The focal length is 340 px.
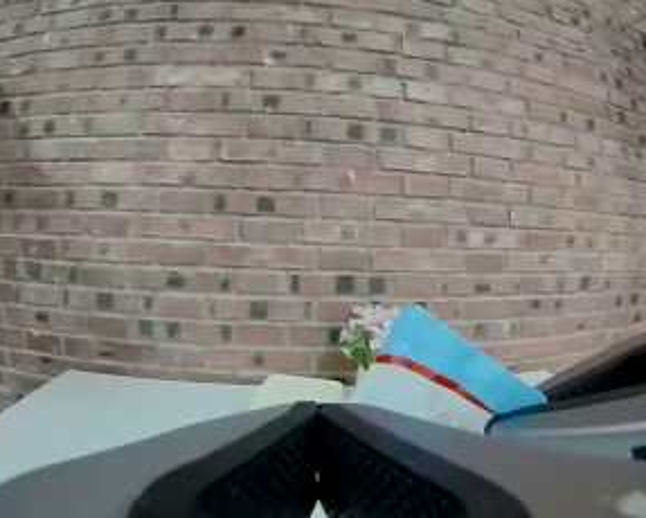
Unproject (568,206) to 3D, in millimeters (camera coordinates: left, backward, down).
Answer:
(-676, -818, -139)

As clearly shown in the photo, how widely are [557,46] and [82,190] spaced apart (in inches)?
52.30

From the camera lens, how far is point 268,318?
0.729 meters

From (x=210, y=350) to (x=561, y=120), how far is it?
1.091m

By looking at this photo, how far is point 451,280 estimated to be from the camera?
781 mm

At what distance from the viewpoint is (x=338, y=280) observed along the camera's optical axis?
0.744 metres

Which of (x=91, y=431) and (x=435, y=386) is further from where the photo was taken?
(x=91, y=431)

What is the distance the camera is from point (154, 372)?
70.1cm

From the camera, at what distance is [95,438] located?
1.443 feet

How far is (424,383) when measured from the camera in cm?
13.1

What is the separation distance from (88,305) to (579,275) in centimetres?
126.5

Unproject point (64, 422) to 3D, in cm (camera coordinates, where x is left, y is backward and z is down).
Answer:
(43.3, -45.9, 28.2)

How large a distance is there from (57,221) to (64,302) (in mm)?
188

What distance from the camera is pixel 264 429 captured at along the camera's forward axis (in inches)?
3.37

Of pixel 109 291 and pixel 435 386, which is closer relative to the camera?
pixel 435 386

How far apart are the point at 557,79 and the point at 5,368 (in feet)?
5.497

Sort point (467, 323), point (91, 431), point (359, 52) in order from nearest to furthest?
point (91, 431), point (359, 52), point (467, 323)

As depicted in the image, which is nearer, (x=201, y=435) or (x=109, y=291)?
(x=201, y=435)

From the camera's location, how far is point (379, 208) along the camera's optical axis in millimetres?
745

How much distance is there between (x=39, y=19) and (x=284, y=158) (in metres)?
0.765

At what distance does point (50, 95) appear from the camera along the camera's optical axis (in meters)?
0.618

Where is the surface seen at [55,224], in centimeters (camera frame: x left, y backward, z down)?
(61.0, -64.6, -7.4)

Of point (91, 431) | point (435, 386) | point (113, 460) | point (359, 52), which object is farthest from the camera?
point (359, 52)
